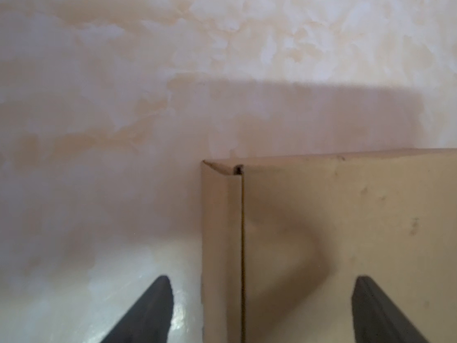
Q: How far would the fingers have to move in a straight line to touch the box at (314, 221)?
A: 31 millimeters
